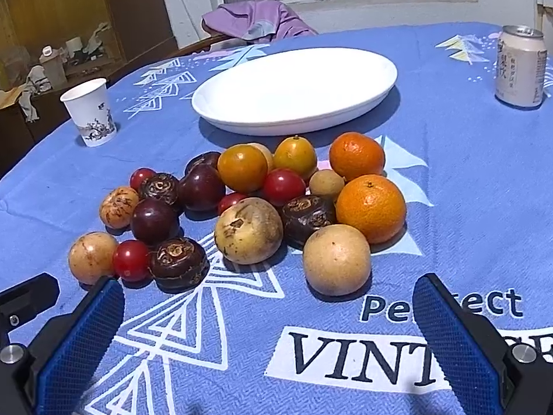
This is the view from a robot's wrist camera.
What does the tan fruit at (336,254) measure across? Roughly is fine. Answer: 4 centimetres.
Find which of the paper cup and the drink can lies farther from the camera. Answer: The paper cup.
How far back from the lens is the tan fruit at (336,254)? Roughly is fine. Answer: 20 centimetres.
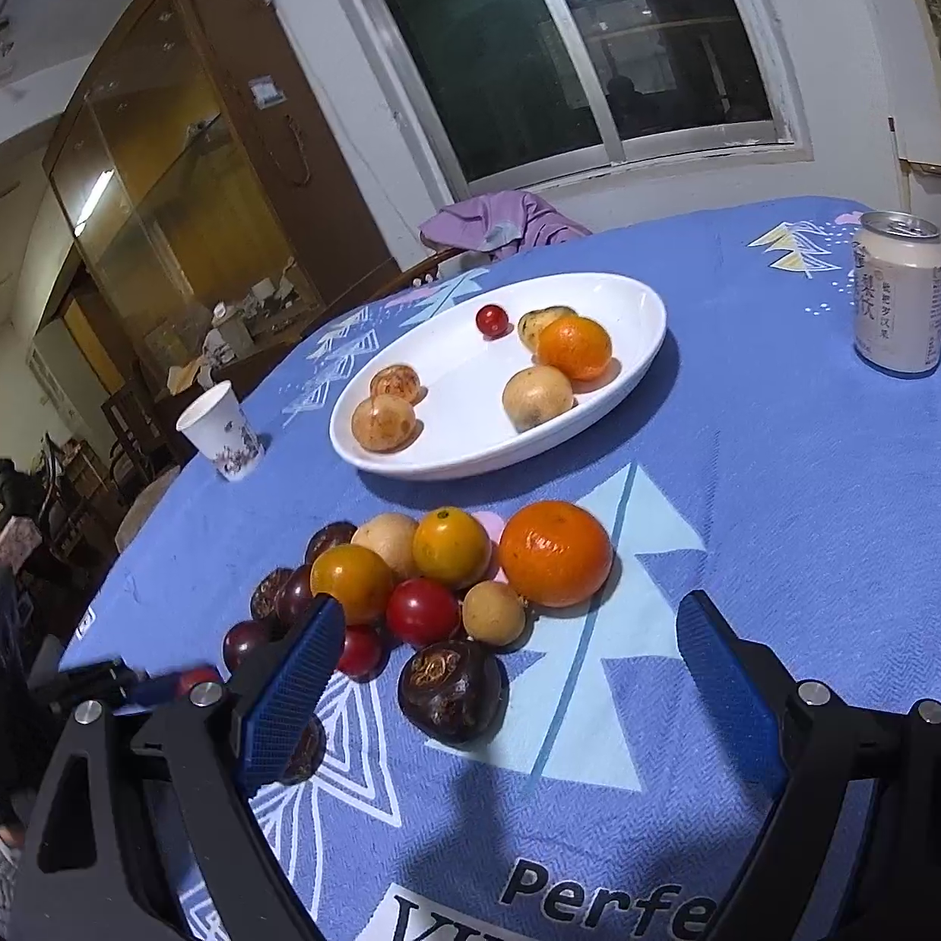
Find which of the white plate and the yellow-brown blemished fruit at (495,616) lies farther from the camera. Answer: The white plate.
